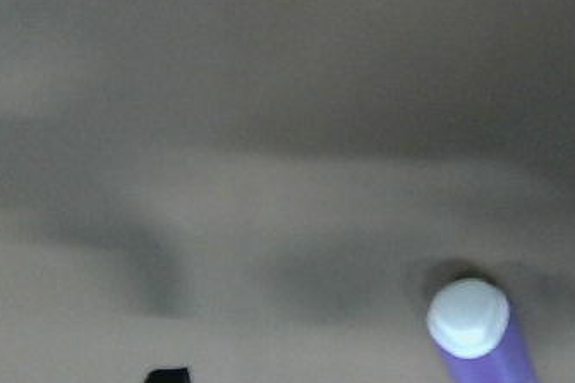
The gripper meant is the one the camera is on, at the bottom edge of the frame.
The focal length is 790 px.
Q1. How should I move — left/right, up/down — so the gripper aims at the purple pen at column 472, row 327, in meters?
A1. 0.005 meters to the right; 0.017 meters up.

